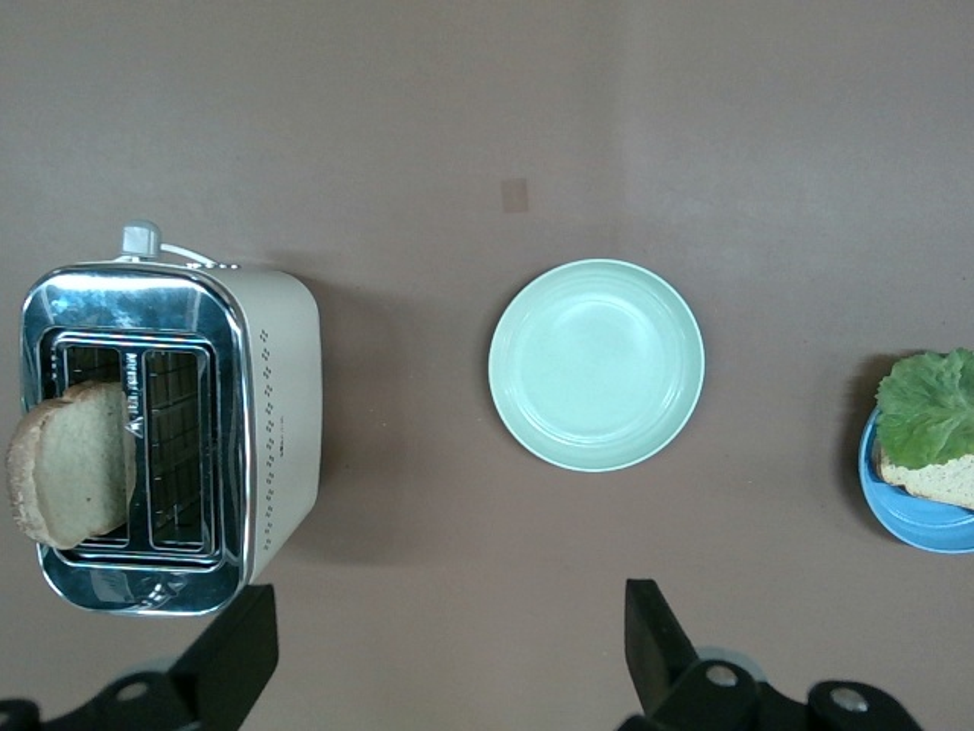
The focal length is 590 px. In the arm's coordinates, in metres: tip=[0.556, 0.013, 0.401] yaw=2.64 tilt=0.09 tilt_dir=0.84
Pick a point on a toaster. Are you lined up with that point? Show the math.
Toaster: pixel (273, 396)
Where the gripper would land: (488, 368)
Offset right in the image: about -0.155 m
Offset up in the image: about 0.002 m
Image right, in the arm's axes = (cos(yaw), sin(yaw)) = (cos(2.64), sin(2.64)) = (-0.877, 0.481)
Image up, in the arm's axes = (-sin(yaw), cos(yaw)) = (-0.481, -0.877)
Move = offset right * image right + offset up * image up = -0.155 * (-0.877, 0.481) + 0.002 * (-0.481, -0.877) = (0.135, -0.076) m
Goal = tip + move = (0.556, 0.013) + (0.135, -0.076) = (0.691, -0.063) m
Length of the move = sqrt(0.135^2 + (-0.076)^2) = 0.155 m
Lined up (within 0.02 m)? 0.155 >= 0.02, so no
